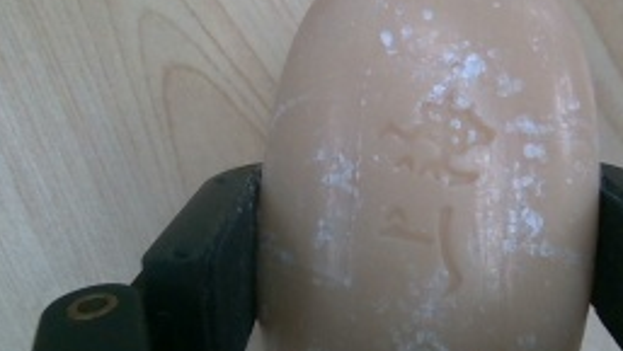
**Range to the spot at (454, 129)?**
7.0cm

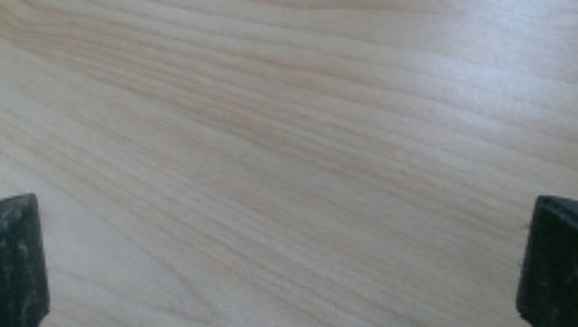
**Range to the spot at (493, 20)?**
18.5cm

